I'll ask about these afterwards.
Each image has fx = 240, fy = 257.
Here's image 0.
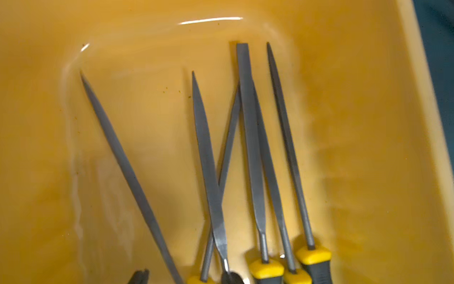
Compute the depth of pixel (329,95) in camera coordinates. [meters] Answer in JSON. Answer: {"result_m": 0.135}
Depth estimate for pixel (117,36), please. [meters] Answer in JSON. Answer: {"result_m": 0.134}
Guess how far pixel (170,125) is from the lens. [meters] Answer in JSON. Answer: {"result_m": 0.137}
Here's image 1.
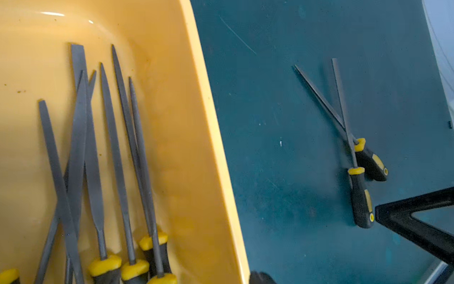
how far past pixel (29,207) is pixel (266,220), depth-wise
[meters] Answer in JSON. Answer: {"result_m": 0.100}
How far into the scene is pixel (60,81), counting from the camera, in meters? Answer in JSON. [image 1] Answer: {"result_m": 0.126}
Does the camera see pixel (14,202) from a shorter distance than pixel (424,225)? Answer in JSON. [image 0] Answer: {"result": true}
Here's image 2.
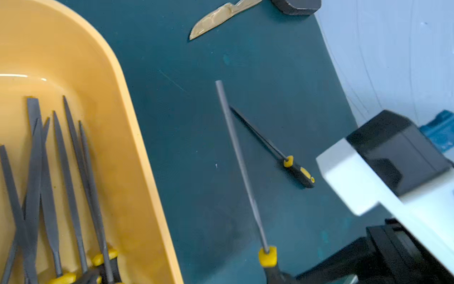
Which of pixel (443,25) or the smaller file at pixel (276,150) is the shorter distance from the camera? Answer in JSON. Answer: {"result": "smaller file at pixel (276,150)"}
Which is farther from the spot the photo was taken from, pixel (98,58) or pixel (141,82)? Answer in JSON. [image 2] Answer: {"result": "pixel (141,82)"}
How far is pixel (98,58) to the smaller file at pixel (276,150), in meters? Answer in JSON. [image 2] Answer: {"result_m": 0.259}
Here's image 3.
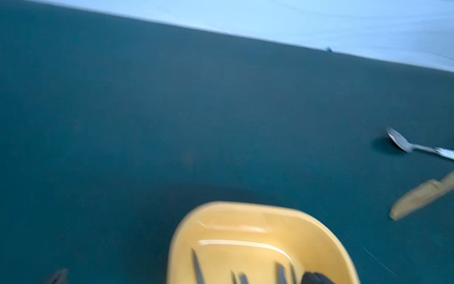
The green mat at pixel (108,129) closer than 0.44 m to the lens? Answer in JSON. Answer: {"result": true}
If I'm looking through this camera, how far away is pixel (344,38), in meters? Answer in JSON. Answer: {"result_m": 0.567}
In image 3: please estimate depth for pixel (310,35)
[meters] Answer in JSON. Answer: {"result_m": 0.551}
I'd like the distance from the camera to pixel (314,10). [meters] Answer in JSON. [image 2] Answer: {"result_m": 0.566}
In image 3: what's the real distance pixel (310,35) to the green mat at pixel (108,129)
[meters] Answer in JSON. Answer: {"result_m": 0.454}
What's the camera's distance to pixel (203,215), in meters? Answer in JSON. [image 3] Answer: {"result_m": 0.231}
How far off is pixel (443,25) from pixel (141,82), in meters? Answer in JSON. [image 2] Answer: {"result_m": 0.586}
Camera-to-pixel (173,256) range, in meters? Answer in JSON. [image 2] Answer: {"result_m": 0.131}
